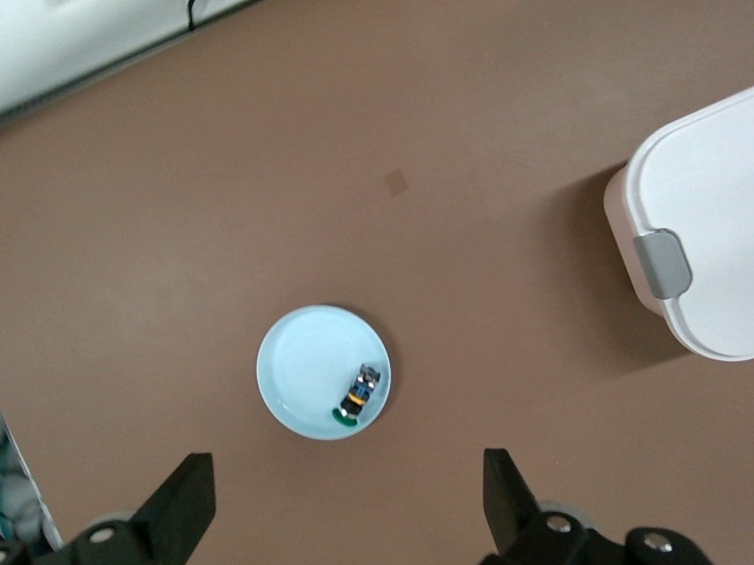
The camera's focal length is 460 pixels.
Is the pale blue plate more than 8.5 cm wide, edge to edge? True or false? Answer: true
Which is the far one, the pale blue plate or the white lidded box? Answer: pale blue plate
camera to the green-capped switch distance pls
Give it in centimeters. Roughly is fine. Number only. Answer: 59
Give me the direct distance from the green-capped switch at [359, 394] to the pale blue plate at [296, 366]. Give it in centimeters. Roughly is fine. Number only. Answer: 10
